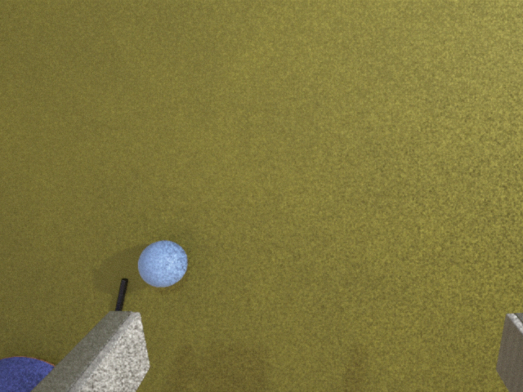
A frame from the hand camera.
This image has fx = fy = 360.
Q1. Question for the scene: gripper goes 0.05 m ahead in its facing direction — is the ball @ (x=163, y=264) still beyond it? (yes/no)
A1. yes

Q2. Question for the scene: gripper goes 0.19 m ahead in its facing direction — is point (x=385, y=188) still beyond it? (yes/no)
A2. no

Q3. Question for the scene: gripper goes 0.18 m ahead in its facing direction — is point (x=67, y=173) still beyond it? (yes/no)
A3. no

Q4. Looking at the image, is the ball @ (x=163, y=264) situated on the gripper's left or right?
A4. Should be left.

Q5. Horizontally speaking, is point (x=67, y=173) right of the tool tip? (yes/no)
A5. no

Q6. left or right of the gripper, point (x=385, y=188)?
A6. Right, I think.

